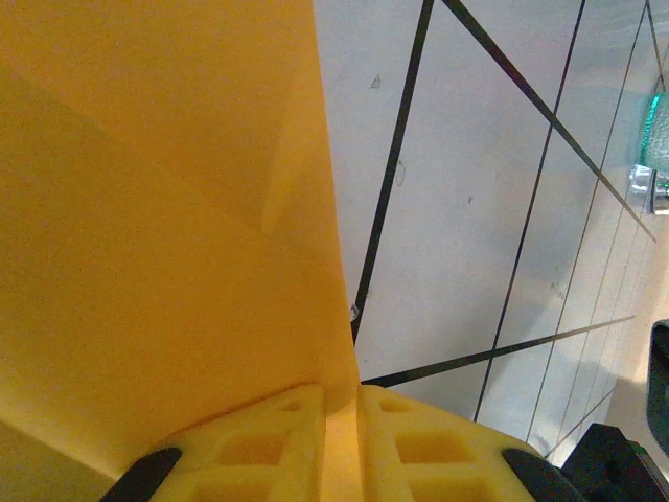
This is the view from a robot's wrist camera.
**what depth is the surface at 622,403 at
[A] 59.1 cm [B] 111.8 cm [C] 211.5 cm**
A

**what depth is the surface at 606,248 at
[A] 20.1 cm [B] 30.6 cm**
B

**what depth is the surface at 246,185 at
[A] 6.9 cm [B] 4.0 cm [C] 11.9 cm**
A

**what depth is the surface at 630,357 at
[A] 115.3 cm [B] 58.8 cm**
B

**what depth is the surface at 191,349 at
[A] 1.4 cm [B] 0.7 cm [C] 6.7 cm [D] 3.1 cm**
C

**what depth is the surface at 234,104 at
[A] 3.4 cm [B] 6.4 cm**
B

